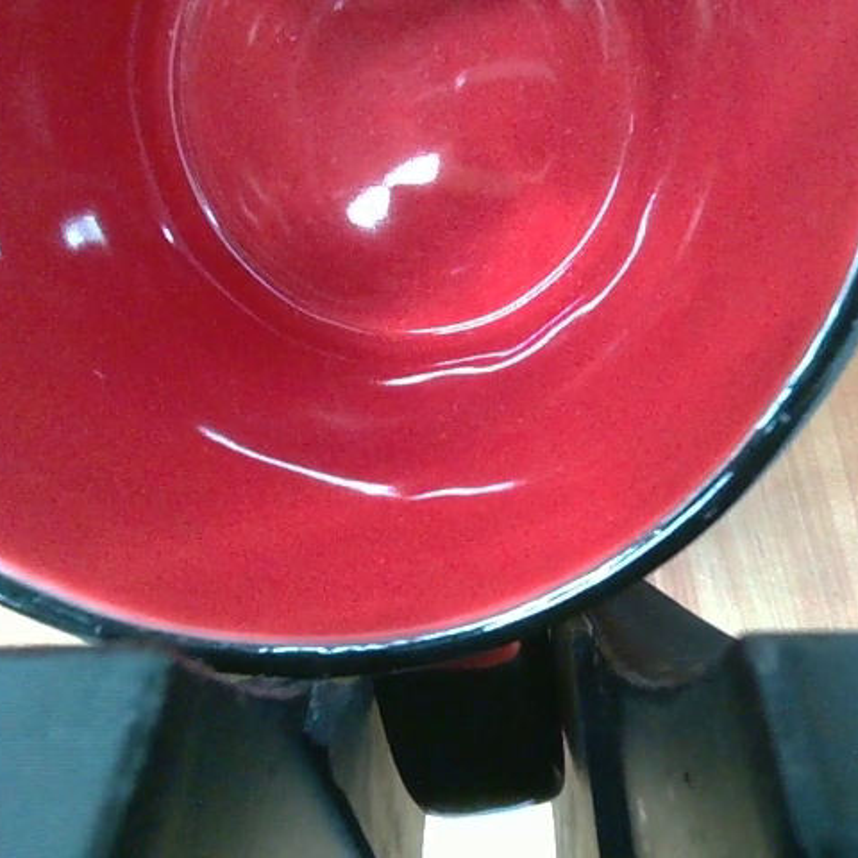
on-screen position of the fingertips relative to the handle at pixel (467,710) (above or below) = above
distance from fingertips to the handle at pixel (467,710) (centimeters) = 6.9
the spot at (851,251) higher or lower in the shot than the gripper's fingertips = higher
